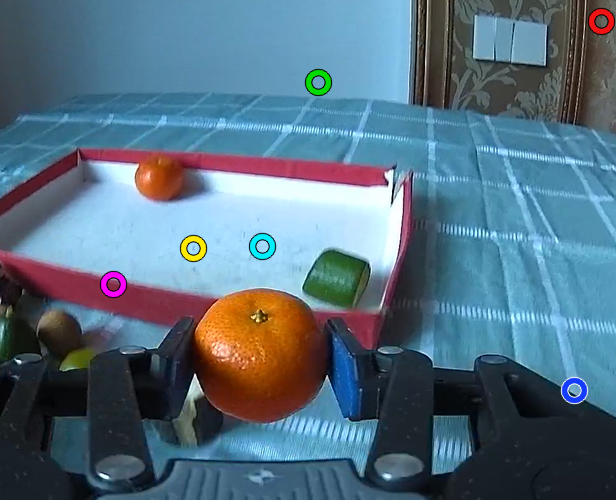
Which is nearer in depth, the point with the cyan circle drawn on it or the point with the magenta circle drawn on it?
the point with the magenta circle drawn on it
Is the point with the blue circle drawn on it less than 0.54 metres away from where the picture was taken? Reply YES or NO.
YES
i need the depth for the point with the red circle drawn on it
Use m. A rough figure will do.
around 0.86 metres
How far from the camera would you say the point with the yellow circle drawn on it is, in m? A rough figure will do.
around 0.34 metres
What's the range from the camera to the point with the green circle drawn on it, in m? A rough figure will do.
around 0.94 metres
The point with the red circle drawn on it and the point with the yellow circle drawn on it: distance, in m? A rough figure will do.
around 1.07 metres
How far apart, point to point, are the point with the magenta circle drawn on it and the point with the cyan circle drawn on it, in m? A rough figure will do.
around 0.12 metres
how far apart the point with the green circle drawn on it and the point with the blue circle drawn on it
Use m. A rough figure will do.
around 0.85 metres
